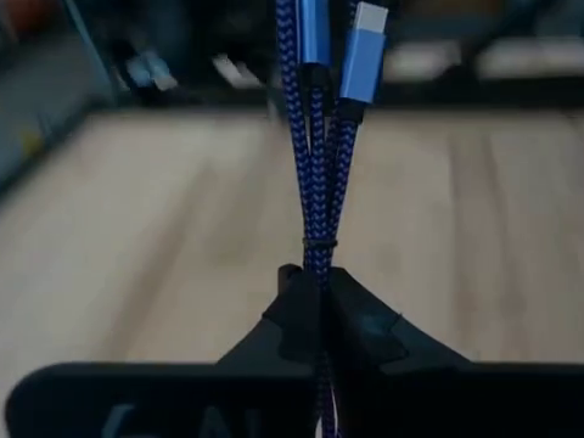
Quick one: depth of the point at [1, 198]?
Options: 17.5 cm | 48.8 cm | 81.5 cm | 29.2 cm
48.8 cm
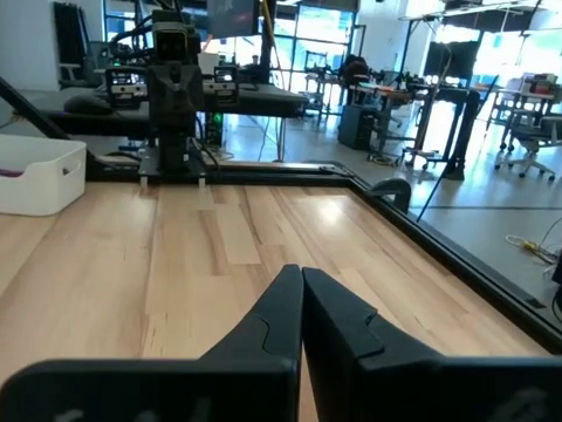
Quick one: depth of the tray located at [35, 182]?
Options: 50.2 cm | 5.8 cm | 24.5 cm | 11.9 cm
50.2 cm
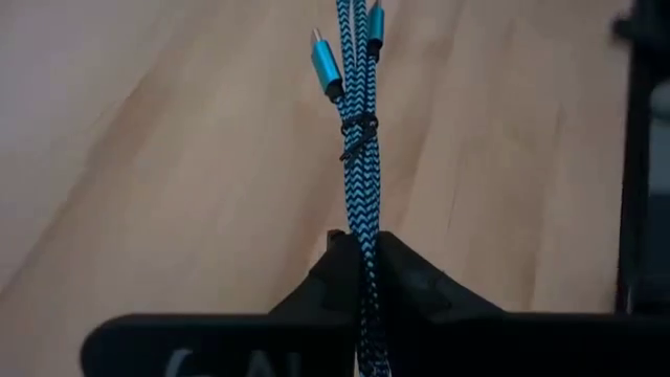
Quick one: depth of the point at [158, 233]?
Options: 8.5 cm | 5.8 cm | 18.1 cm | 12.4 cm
18.1 cm
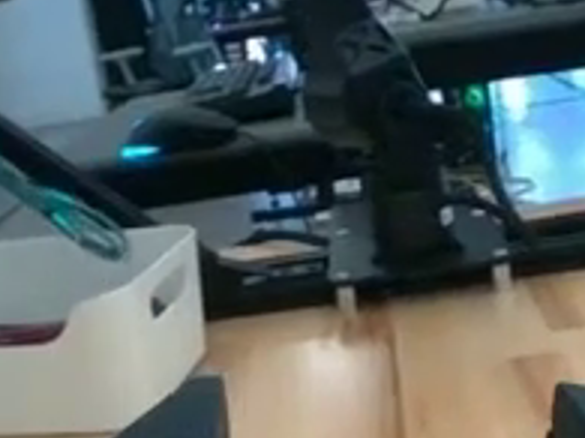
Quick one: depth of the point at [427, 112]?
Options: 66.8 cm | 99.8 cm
66.8 cm
